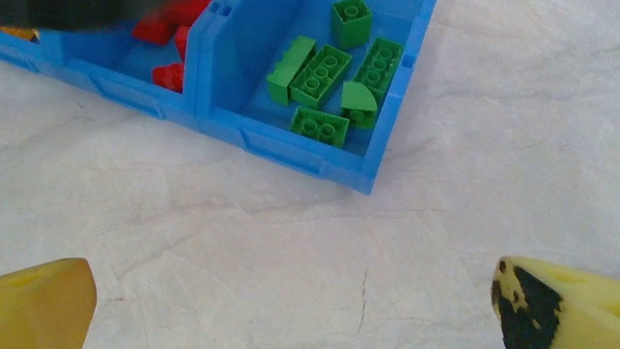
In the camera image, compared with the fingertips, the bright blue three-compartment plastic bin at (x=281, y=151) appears higher.
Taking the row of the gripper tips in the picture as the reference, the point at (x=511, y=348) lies below it.
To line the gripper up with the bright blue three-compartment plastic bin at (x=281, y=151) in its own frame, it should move 0.7 cm left and 8.8 cm down.
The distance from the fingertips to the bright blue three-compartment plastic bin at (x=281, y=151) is 23.1 cm.
